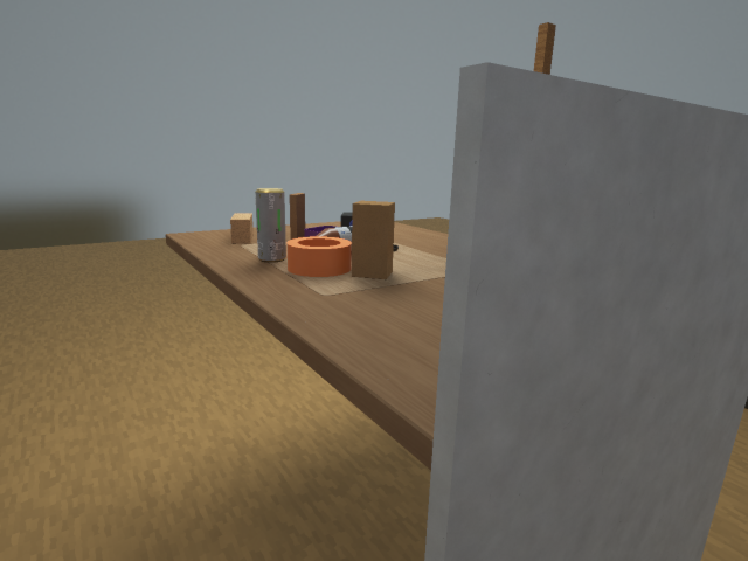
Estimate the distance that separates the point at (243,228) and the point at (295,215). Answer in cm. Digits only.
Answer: 12.2
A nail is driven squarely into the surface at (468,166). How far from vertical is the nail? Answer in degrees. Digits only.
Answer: 90
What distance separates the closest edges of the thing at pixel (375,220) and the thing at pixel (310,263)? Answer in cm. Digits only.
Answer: 1.3
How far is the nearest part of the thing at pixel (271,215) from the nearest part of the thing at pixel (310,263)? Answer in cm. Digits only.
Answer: 3.1
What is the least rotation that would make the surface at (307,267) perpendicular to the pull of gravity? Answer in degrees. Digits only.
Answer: 90
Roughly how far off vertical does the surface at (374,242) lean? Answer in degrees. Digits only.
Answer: 0
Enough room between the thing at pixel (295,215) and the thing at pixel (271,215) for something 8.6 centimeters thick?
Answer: yes
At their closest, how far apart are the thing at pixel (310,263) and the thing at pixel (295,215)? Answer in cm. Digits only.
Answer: 22.2
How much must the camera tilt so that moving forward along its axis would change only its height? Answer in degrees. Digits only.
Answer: 74
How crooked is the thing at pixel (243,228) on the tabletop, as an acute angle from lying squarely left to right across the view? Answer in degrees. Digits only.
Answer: 78
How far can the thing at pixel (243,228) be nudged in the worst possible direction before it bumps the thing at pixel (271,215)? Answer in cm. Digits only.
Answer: 14.7
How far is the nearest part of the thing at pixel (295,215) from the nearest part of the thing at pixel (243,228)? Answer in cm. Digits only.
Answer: 8.9
